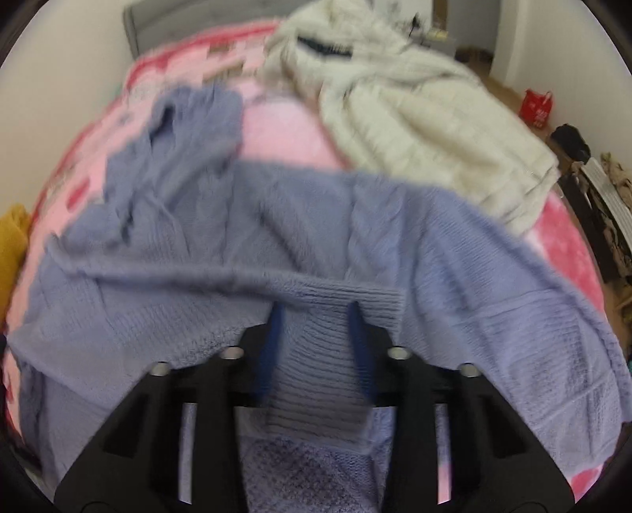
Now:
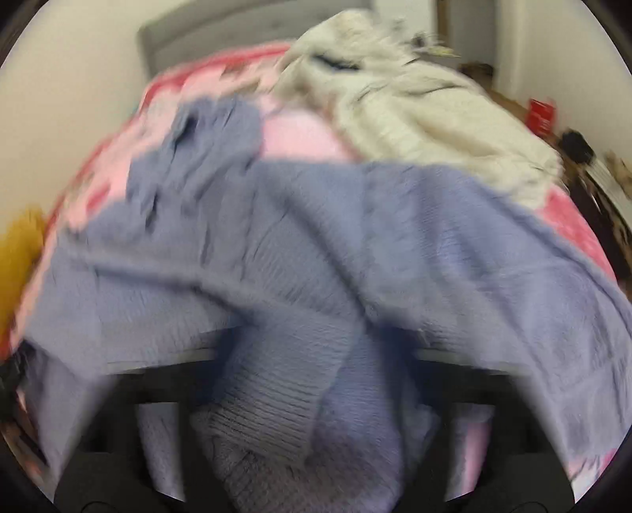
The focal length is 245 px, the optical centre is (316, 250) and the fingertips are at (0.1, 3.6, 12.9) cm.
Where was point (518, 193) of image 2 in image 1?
[511, 211]
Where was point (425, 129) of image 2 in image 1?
[416, 127]
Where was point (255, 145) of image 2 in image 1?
[235, 139]
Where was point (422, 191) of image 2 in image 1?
[409, 216]
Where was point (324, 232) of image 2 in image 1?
[302, 259]
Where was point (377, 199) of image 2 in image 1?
[360, 222]
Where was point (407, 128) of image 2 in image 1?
[397, 127]
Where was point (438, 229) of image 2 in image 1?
[422, 261]
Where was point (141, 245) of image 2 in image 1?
[121, 252]
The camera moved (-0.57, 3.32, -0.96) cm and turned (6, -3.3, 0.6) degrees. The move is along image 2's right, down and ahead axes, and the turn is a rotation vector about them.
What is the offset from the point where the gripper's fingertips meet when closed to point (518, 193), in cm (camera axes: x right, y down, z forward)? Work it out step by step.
Match in image 1: (511, 211)
Lens distortion: too large to triangulate
Depth ~ 16.1 cm
Right of the camera ~ 18.4 cm
Down from the camera ~ -5.3 cm
From the fingertips = (right, down, depth) - fingertips = (18.4, -5.3, 16.1) - (0.1, 3.6, 12.9) = (18.3, -8.9, 3.2) cm
Between the fingers? no
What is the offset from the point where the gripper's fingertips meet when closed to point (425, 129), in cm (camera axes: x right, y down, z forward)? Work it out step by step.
Match in image 1: (416, 127)
Lens distortion: too large to triangulate
Depth ~ 22.6 cm
Right of the camera ~ 12.1 cm
Down from the camera ~ -13.4 cm
From the fingertips = (right, down, depth) - fingertips = (12.1, -13.4, 22.6) - (0.1, 3.6, 12.9) = (12.0, -17.0, 9.7) cm
Between the fingers? no
